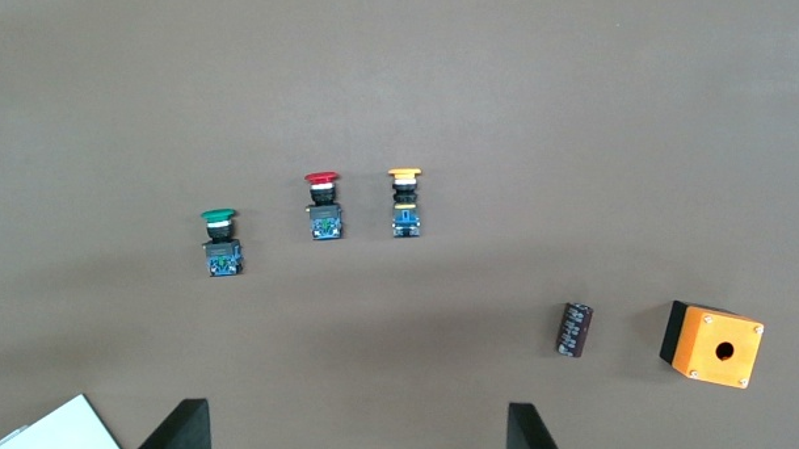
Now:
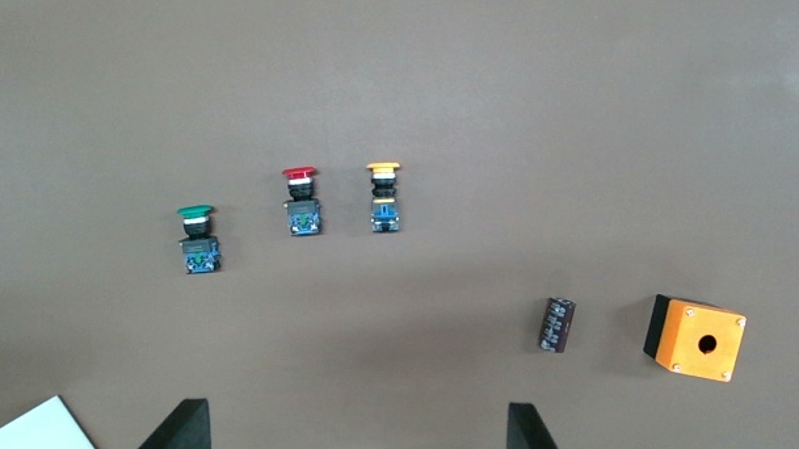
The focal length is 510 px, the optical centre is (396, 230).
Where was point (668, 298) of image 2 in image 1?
[685, 305]
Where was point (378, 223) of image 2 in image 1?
[399, 228]
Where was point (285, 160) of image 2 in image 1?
[307, 165]
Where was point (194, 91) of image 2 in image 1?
[218, 96]
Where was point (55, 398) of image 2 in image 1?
[80, 396]
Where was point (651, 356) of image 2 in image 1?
[667, 362]
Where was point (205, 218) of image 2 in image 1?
[228, 222]
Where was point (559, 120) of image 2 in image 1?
[579, 127]
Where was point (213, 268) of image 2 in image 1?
[235, 271]
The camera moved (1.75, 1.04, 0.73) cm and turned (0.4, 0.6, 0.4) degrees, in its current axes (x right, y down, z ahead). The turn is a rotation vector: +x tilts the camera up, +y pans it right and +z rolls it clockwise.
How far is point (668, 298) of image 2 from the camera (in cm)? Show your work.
Match in image 1: (685, 305)
Lens distortion: small
Corrected for the turn = (685, 305) rotated by (-0.4, -0.6, -0.4) degrees = (679, 306)
Disparity in x = 679 - 668 = 11 px
Pixels from centre = 679 - 396 = 283 px
Depth = (focal length * move right - pixels from centre * move ahead) / disparity = (510 * 1.75 - 283 * 0.73) / 11 = (892.5 - 206.59) / 11 = 685.91 / 11 = 62.4 cm
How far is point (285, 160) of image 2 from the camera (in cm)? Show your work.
Match in image 1: (307, 165)
Lens distortion: small
Corrected for the turn = (307, 165) rotated by (-0.4, -0.6, -0.4) degrees = (301, 169)
Disparity in x = 301 - 285 = 16 px
Pixels from centre = 301 - 396 = -95 px
Depth = (focal length * move right - pixels from centre * move ahead) / disparity = (510 * 1.75 - (-95) * 0.73) / 16 = (892.5 - (-69.35)) / 16 = 961.85 / 16 = 60.1 cm
